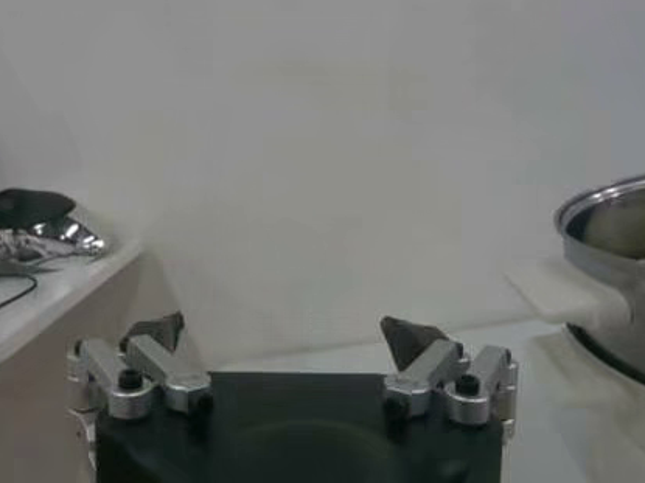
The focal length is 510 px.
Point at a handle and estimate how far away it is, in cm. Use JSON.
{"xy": [568, 297], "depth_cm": 31.3}
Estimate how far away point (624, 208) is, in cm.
42.6
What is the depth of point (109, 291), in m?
0.775
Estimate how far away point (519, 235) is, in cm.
67.2
